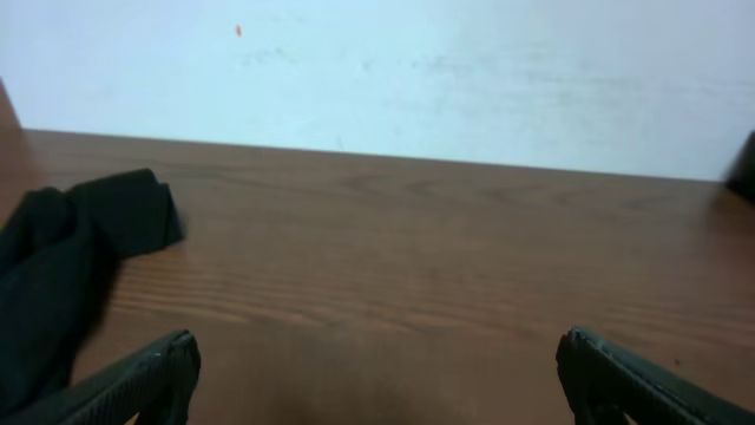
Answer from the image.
<question>whats the distance gripper tips -> the black garment seen at (74, 230)
(Unit: cm) Format: JSON</question>
<answer>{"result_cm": 32.2}</answer>
